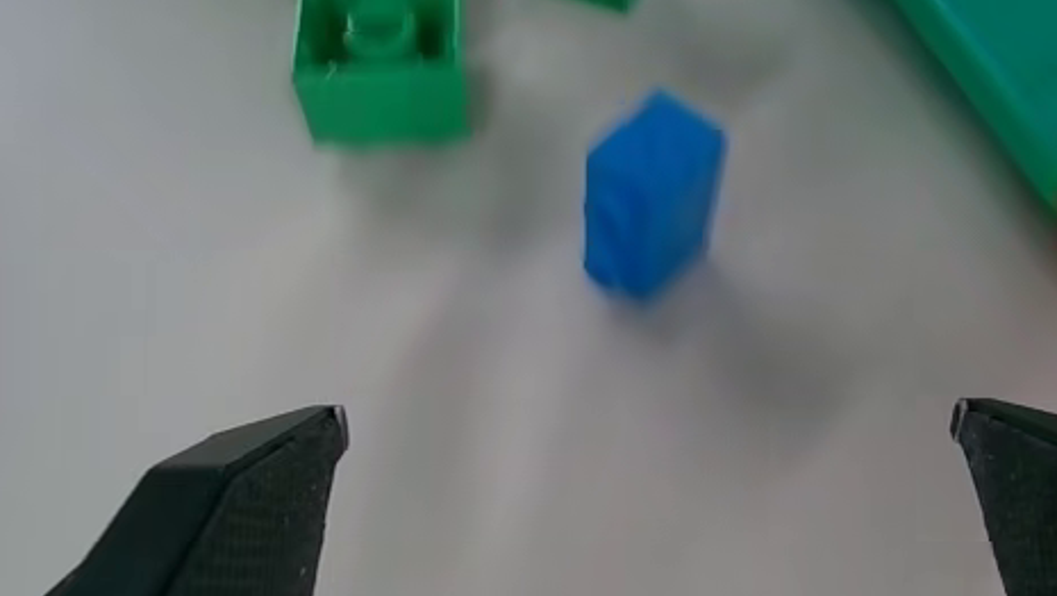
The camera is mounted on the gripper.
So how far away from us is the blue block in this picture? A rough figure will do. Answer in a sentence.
The blue block sits about 15 cm away.
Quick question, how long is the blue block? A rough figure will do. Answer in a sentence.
It's about 4 cm long.
